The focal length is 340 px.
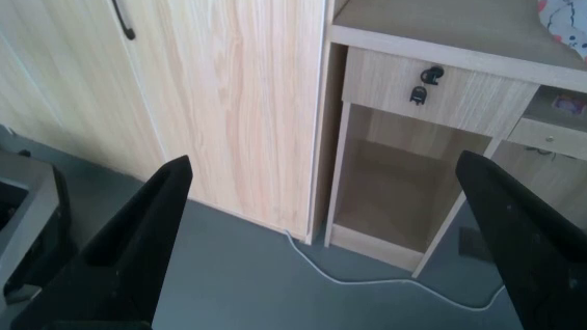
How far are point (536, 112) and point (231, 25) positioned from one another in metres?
0.50

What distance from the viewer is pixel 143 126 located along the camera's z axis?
2.726ft

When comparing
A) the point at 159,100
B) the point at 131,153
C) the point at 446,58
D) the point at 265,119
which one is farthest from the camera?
the point at 131,153

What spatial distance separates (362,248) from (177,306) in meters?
0.50

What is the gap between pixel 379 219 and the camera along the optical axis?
908 mm

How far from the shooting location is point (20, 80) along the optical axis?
0.90 m

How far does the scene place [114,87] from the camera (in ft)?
2.55

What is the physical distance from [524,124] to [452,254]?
0.55 metres

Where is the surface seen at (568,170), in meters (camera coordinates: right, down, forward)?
(0.749, 0.016, 0.941)

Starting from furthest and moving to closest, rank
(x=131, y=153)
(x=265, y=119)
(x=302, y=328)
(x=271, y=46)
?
(x=131, y=153) > (x=302, y=328) > (x=265, y=119) > (x=271, y=46)

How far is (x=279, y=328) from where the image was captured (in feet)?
2.69

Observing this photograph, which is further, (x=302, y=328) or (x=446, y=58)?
(x=302, y=328)

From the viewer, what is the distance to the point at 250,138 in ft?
2.40

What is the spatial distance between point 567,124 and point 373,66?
0.989 feet

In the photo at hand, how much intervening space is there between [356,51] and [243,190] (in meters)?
0.46

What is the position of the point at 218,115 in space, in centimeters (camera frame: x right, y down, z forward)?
(-15.4, -10.3, 71.8)

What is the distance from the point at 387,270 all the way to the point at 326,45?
2.112 feet

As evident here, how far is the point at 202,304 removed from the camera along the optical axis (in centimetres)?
84.6

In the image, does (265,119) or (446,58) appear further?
(265,119)

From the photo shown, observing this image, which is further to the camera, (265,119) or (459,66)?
(265,119)

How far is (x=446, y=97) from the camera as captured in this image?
21.36 inches

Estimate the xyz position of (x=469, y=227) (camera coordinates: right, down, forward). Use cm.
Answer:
(52.7, 18.8, 102.9)

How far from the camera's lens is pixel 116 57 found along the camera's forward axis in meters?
0.71
